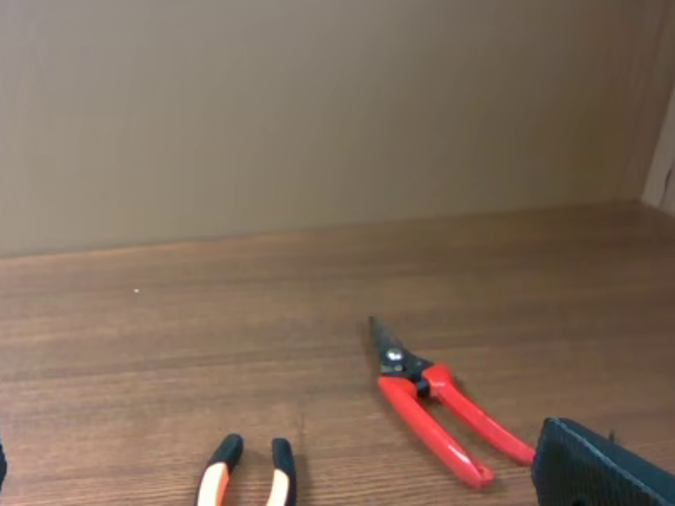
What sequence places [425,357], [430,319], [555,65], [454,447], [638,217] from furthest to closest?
[638,217]
[555,65]
[430,319]
[425,357]
[454,447]

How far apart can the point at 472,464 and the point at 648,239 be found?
1.392 ft

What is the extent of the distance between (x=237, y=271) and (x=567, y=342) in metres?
0.30

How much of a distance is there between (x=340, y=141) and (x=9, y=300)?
0.38 metres

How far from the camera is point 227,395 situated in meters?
0.39

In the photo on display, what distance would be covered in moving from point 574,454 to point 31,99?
0.58 metres

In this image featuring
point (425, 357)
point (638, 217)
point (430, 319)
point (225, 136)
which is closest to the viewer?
point (425, 357)

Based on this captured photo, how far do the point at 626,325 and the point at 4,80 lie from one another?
0.61 metres

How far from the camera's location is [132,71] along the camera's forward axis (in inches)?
20.87

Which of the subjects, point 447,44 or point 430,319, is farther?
point 447,44

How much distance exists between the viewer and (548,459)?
0.10 meters

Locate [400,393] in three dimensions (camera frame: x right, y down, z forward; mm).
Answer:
(40, 93, 376)

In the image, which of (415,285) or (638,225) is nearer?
(415,285)

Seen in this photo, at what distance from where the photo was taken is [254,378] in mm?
407

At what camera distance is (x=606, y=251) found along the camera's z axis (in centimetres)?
60.8

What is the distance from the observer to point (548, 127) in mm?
669

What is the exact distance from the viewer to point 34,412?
36.5 cm

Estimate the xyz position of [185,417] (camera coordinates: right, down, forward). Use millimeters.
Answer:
(-104, 112, 367)

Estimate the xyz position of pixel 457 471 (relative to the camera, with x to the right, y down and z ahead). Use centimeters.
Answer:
(6.7, 12.5, 32.7)

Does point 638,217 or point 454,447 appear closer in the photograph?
point 454,447

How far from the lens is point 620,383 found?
41.5 cm

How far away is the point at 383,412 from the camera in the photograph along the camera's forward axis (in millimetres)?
381

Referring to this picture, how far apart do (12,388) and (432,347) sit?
32.4 centimetres
